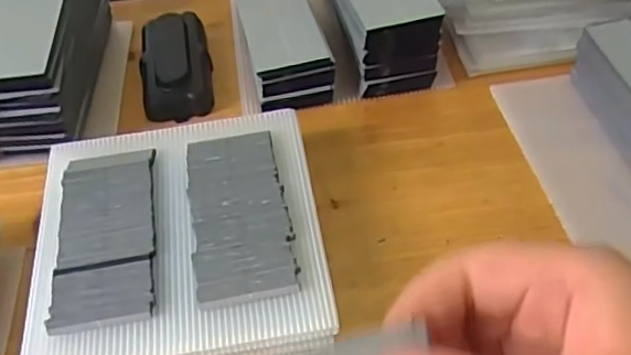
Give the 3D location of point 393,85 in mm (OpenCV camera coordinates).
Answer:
(56, -66, 463)

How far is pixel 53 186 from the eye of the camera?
389mm

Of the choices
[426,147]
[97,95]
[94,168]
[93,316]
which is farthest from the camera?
[97,95]

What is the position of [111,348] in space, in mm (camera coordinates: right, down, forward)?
(-101, 85, 323)

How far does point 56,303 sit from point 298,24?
0.817 feet

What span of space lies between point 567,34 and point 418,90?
118mm

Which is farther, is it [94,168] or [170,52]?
[170,52]

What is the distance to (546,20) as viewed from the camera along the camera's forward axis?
48.8 centimetres

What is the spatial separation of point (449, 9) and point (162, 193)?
0.252 metres

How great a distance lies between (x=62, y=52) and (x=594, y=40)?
1.164 feet

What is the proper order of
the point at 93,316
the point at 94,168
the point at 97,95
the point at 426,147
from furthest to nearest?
1. the point at 97,95
2. the point at 426,147
3. the point at 94,168
4. the point at 93,316

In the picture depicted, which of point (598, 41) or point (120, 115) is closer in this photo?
point (598, 41)

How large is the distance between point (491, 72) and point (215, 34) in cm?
22.2

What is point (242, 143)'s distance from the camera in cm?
39.9

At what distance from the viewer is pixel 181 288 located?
0.337 meters

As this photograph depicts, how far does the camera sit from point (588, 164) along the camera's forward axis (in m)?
0.415

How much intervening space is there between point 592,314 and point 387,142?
29.0 centimetres

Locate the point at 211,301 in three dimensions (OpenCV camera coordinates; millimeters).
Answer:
(-53, 63, 330)

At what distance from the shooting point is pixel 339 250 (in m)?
0.387

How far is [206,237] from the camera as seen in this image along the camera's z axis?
355 millimetres

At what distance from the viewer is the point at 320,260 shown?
345 millimetres

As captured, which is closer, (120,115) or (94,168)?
(94,168)

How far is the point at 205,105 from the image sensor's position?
1.563 feet
